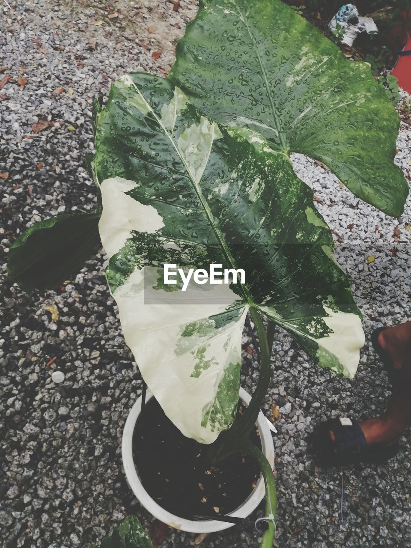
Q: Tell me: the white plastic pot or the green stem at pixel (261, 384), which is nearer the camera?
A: green stem
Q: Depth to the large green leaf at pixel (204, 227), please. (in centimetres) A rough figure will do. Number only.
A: 77
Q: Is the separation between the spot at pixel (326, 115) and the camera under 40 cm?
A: No.
